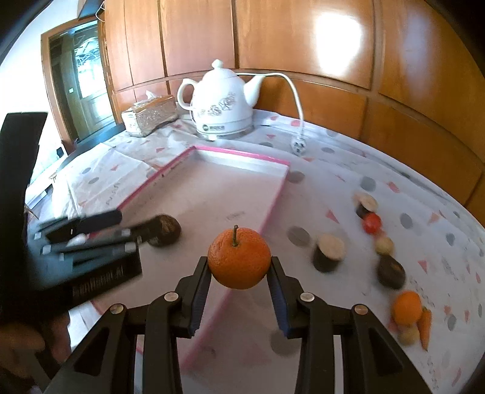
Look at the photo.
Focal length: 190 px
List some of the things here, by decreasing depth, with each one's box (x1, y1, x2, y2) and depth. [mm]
- tissue box: [121, 95, 178, 137], 478 mm
- white electric kettle: [177, 60, 265, 139], 361 mm
- white power plug: [291, 137, 306, 156], 354 mm
- white tray: [93, 146, 289, 368], 277 mm
- red tomato: [362, 212, 382, 234], 206 mm
- small brown potato: [374, 235, 394, 255], 182 mm

